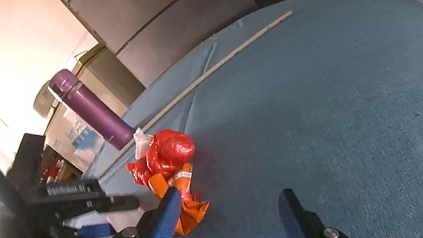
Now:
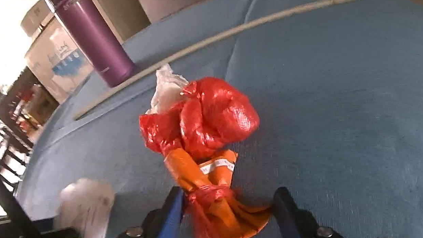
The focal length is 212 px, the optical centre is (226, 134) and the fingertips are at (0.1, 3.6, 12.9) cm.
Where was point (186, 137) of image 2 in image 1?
[150, 168]
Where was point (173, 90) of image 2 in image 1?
[146, 144]
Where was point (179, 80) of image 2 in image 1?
[148, 137]
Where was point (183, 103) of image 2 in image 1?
[148, 150]
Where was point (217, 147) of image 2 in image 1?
[171, 169]
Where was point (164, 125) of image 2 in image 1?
[139, 165]
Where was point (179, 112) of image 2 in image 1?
[146, 156]
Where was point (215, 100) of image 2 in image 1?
[164, 142]
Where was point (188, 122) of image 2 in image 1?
[150, 159]
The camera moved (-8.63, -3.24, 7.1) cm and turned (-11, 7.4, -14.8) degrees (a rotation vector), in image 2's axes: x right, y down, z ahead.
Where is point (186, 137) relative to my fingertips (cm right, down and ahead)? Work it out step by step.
In image 1: (150, 168)
Lens distortion: too large to triangulate
Depth ≈ 14.7 cm
Right of the camera = (x − centre x) × depth ÷ focal length = (186 − 226) × 14.7 ÷ 212 = -2.8 cm
Down from the camera = (y − centre y) × depth ÷ focal length = (137 − 134) × 14.7 ÷ 212 = 0.2 cm
Offset = (right, down, depth) − fingertips = (-2.8, 0.2, 14.7) − (0.1, 3.6, 12.9) = (-2.9, -3.4, 1.8) cm
Between the fingers? no
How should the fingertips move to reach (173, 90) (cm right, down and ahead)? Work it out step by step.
In image 1: (146, 144)
Lens distortion: too large to triangulate
Depth ≈ 17.6 cm
Right of the camera ≈ -4.6 cm
Down from the camera ≈ -3.8 cm
Offset = (right, down, depth) − fingertips = (-4.6, -3.8, 17.6) − (0.1, 3.6, 12.9) = (-4.7, -7.4, 4.7) cm
Between the fingers? no
